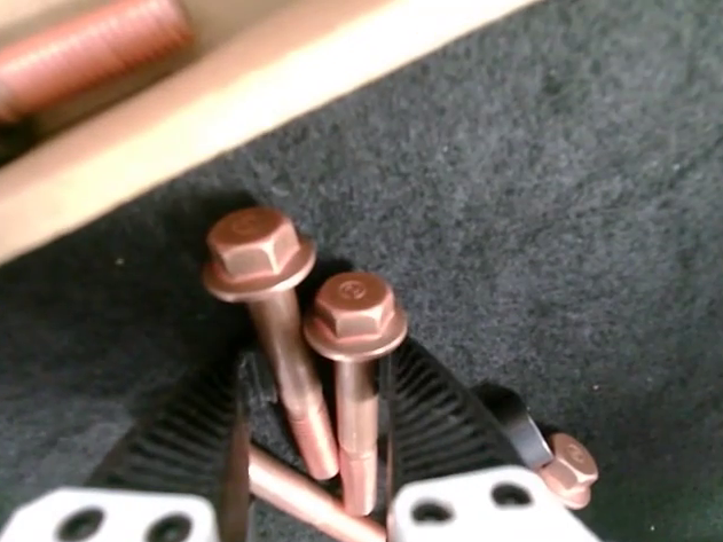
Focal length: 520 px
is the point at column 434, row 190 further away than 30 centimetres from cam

nope

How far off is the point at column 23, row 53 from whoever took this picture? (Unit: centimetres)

7.0

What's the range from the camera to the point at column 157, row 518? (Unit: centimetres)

7.0

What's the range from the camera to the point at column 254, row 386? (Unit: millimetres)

105

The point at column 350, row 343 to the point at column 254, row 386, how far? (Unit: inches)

1.0

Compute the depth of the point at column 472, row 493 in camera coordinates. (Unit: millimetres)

77

